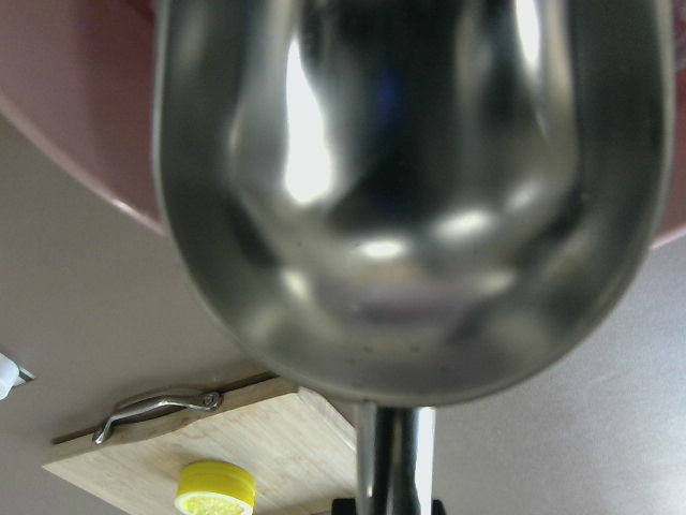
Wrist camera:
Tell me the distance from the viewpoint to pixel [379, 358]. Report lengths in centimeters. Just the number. 10.9
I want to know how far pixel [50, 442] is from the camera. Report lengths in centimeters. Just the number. 39.5
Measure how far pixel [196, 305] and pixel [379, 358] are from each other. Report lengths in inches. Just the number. 7.8
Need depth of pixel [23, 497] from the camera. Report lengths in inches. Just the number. 18.5
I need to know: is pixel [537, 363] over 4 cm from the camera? yes
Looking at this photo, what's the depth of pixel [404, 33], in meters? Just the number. 0.119
